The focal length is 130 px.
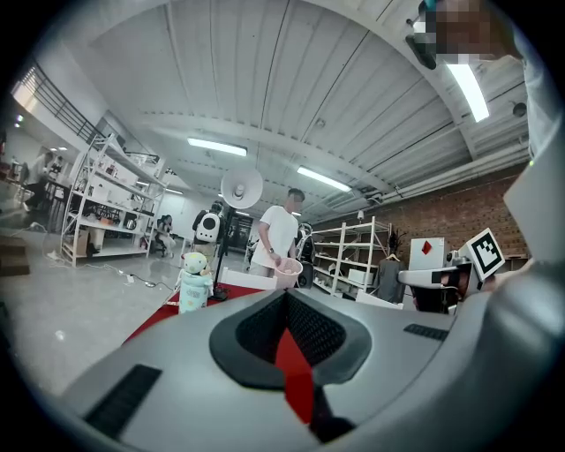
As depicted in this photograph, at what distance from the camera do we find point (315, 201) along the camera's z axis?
463.9 cm

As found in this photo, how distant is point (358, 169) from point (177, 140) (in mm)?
4154

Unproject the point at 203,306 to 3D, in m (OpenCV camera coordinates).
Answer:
(-0.212, 0.219, 0.287)

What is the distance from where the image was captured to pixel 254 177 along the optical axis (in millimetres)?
434

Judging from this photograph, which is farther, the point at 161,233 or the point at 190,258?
the point at 161,233

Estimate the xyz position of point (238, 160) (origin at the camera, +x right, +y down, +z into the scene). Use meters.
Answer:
(-1.123, -1.594, 3.039)

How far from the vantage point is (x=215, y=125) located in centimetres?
180.0

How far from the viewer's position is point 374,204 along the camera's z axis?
3050mm

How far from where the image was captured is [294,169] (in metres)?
3.052

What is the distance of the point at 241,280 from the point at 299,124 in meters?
2.209

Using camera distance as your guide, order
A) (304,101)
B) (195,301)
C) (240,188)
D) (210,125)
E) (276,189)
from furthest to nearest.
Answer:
(276,189) > (210,125) > (304,101) > (240,188) > (195,301)

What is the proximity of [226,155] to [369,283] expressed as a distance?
4.278 metres

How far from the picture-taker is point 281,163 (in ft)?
9.596

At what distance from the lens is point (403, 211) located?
232.0 centimetres

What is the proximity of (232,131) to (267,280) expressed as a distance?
2.294m

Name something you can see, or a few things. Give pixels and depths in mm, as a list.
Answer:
- container (193, 283): 271 mm

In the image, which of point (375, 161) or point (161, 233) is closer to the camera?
point (375, 161)

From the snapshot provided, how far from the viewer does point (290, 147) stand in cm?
209.8
